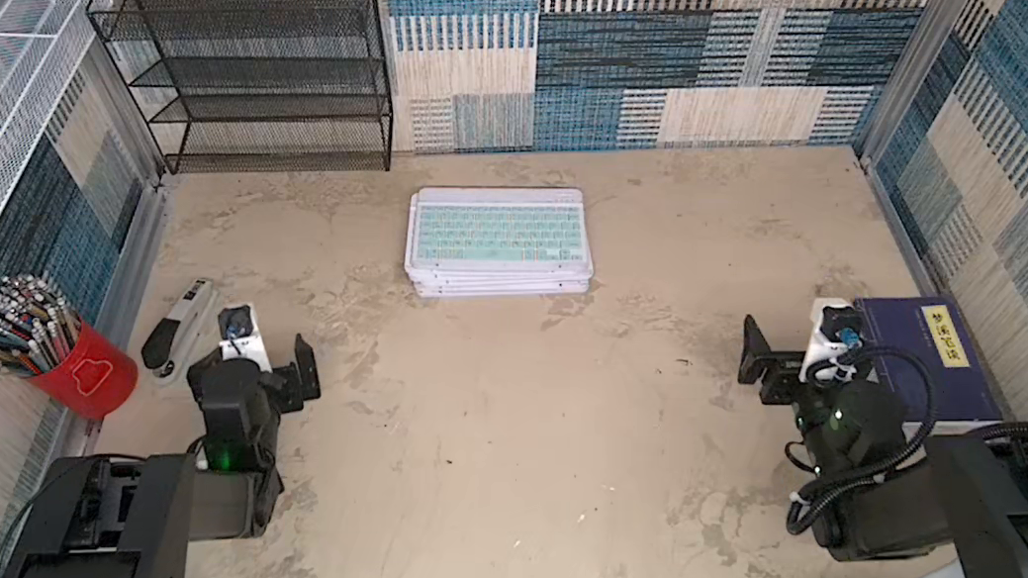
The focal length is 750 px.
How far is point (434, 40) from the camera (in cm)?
110.4
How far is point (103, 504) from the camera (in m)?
0.517
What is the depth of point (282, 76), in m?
1.142
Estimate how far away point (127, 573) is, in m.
0.454
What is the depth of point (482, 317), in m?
1.050
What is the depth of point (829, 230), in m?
1.157
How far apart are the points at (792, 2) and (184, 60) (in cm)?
88.4
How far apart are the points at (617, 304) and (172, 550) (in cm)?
70.0
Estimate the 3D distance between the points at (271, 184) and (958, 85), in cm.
102.3
